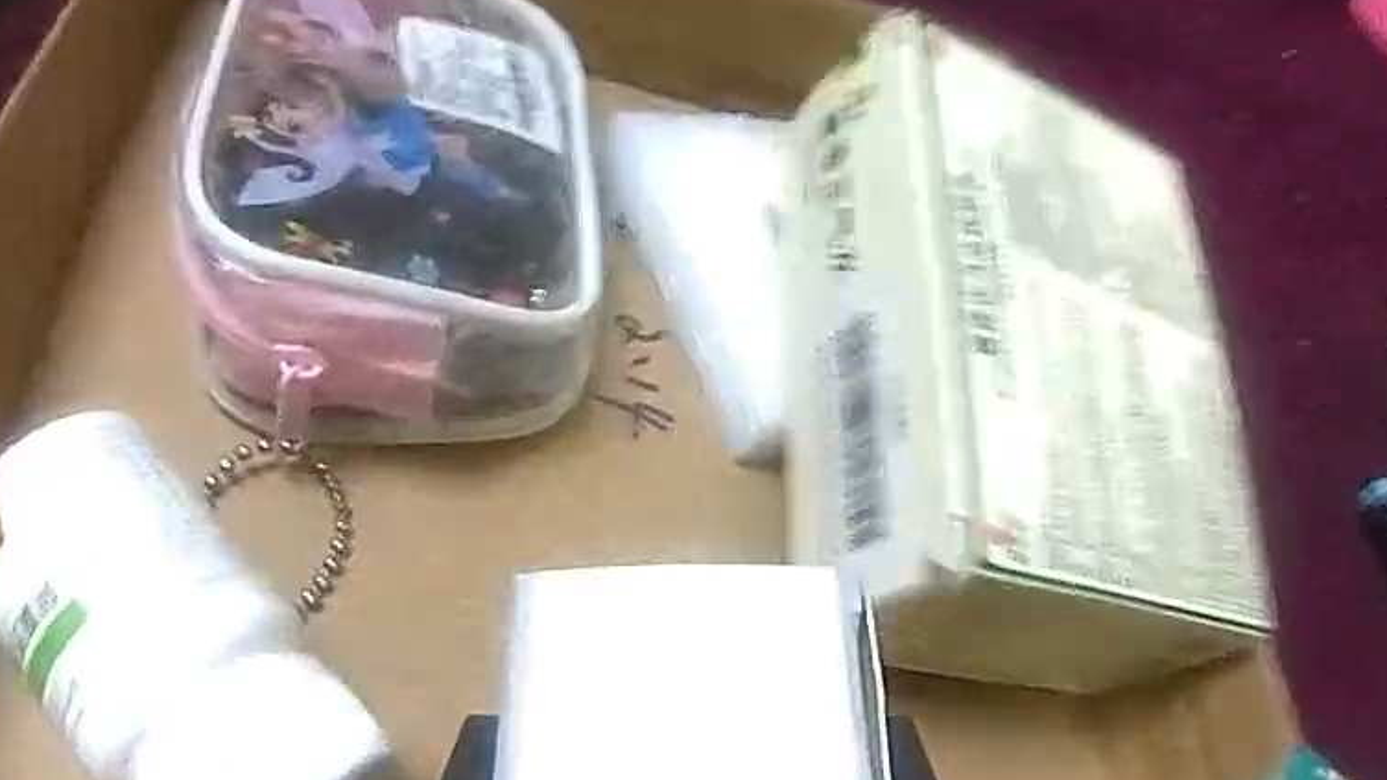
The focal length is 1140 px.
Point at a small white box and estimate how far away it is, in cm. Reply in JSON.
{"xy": [688, 769], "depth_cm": 9.8}
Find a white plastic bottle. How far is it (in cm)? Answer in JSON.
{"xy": [159, 659], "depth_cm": 11.2}
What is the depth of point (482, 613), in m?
0.168
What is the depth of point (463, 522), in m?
0.175
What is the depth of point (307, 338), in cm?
15.2
